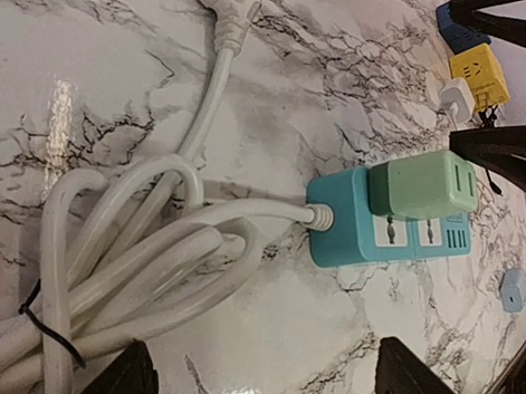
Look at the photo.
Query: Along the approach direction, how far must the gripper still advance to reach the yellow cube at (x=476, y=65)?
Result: 36.2 centimetres
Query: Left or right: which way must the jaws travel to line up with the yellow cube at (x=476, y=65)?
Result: right
